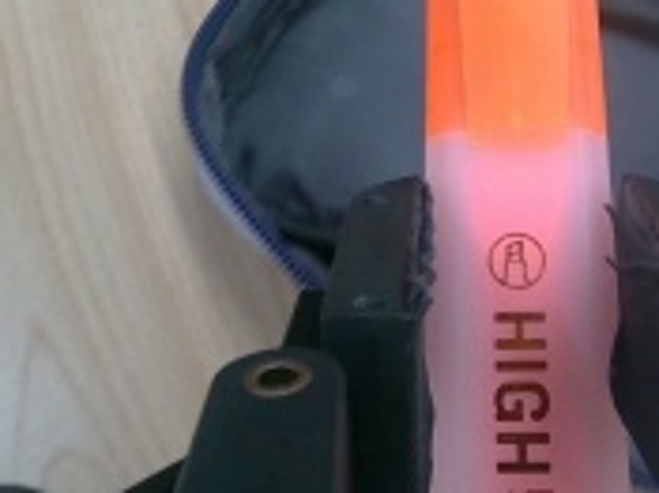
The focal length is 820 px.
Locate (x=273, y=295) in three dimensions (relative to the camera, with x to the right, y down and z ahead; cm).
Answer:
(-1.3, 1.2, 20.5)

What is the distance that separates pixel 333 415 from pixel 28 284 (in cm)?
16.2

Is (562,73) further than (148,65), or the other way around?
(148,65)

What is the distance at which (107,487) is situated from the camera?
0.631 feet

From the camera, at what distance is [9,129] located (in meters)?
0.23

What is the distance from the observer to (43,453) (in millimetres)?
197

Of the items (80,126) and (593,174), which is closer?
(593,174)

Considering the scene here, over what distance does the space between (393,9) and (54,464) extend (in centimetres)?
13.9

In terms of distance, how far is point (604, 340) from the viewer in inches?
3.38

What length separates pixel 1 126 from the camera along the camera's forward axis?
228 millimetres

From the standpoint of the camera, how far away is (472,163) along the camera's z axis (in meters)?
0.09

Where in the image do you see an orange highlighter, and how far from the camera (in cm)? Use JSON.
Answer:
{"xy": [517, 295], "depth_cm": 8.7}

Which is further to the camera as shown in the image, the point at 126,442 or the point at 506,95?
the point at 126,442

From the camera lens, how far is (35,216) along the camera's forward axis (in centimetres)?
21.8

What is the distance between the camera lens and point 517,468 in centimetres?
8.1

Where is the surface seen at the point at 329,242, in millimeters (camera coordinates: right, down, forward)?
(1, -1, 194)

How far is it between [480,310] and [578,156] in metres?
0.02

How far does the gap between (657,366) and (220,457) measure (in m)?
0.04
